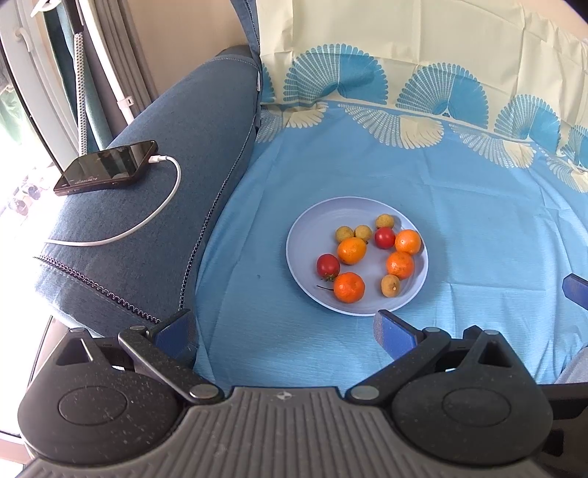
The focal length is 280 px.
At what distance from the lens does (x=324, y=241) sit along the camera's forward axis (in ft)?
1.288

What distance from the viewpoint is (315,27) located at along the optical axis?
49.1 centimetres

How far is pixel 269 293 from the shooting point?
14.18 inches

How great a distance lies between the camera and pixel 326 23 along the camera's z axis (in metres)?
0.480

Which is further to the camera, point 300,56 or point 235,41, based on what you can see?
point 235,41

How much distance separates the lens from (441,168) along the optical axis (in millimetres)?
487

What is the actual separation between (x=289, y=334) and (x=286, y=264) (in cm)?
10.3

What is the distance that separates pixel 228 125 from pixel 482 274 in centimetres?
50.0

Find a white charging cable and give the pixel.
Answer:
(157, 159)

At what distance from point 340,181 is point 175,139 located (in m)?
0.291

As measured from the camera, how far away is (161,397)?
0.055 meters

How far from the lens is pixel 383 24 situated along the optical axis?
1.496 feet

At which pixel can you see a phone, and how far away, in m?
(107,167), 0.282 m

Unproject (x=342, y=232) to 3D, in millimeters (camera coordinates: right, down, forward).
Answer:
(79, -20, 382)

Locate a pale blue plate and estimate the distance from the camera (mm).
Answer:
[305, 235], 394 mm

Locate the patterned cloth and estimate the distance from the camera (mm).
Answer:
[459,228], 399 mm

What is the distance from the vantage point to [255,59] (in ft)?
1.919

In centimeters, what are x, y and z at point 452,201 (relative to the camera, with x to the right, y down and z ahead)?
(30.8, -8.3, 43.5)

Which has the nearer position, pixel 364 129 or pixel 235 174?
pixel 235 174

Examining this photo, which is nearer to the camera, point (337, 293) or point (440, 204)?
point (337, 293)

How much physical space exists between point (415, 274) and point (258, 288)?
0.706ft
